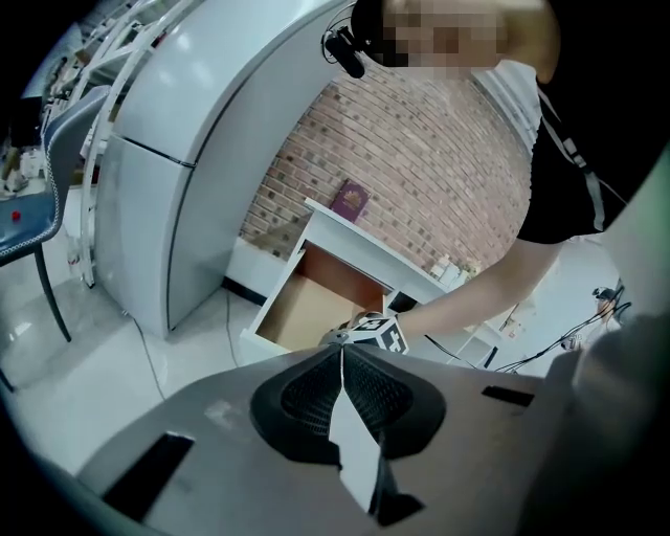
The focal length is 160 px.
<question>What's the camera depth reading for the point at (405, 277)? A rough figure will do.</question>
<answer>It's roughly 41 cm from the lens.</answer>
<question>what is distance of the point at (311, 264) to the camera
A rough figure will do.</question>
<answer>It's 45 cm away.</answer>
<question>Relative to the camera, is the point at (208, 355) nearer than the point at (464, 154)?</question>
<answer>Yes</answer>
